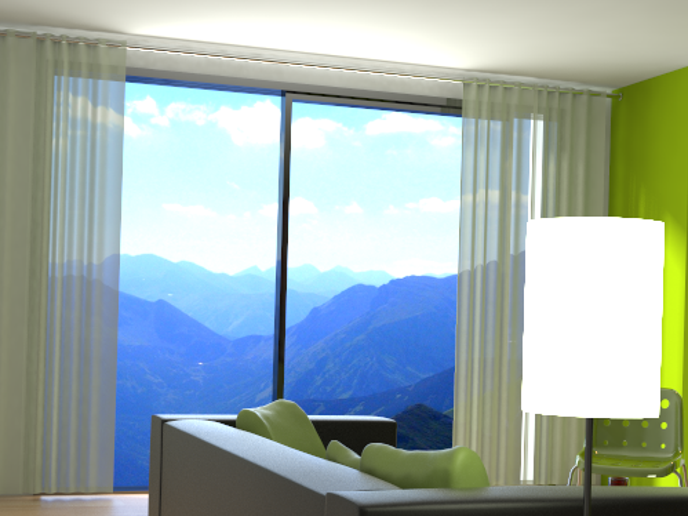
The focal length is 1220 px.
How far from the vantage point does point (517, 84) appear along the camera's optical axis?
7.83m

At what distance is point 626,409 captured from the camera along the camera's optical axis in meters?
2.41

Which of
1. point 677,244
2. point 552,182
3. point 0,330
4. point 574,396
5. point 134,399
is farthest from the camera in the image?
point 134,399

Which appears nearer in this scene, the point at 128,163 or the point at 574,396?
the point at 574,396

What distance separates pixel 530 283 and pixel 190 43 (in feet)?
16.5

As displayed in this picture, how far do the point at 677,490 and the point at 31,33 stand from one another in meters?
4.98

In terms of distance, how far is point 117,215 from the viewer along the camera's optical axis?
6.97m

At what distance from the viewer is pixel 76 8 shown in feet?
21.3

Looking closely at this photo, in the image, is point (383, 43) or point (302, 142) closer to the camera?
point (383, 43)

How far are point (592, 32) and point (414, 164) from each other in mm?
7198

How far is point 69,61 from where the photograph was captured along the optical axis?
274 inches

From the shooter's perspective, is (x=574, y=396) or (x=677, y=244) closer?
(x=574, y=396)

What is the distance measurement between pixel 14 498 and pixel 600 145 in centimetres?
427

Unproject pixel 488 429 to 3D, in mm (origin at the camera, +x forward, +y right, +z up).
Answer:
(7694, 916, -1087)

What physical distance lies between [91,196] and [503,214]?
2.60 m

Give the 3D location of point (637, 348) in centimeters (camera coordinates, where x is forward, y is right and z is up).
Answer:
(242, 58, -18)

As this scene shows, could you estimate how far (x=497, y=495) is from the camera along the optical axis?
2.79m

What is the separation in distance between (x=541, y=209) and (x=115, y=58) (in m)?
2.82

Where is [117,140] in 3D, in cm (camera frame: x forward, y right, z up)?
(700, -129, 67)

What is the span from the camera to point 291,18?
6.57 m

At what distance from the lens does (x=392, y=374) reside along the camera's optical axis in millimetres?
13724

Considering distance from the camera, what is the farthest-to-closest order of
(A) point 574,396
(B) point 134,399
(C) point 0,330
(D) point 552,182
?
1. (B) point 134,399
2. (D) point 552,182
3. (C) point 0,330
4. (A) point 574,396

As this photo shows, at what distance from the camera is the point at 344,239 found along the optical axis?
544 inches
